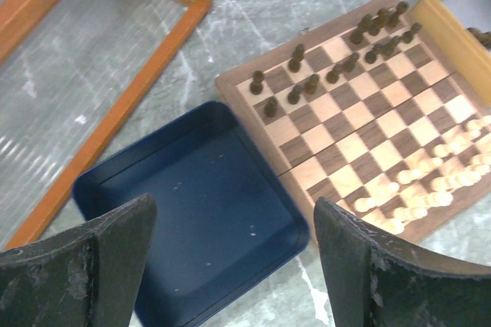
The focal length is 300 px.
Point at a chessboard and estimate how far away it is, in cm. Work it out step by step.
Location: (381, 138)
Edge pixels: (311, 30), (443, 223)
Span in pixels = sqrt((443 - 311)^2 + (223 - 30)^2) = 234 px
Real span: about 28.7 cm
Distance from the camera = focal length * real span / span in pixels = 300 * 28.7 / 234 = 36.8 cm
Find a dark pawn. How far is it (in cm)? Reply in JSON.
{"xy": [256, 86], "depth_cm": 35.3}
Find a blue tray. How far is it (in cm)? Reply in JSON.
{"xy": [231, 231], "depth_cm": 34.4}
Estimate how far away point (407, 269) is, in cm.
6.3
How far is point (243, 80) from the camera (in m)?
0.37
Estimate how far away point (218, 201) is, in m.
0.35
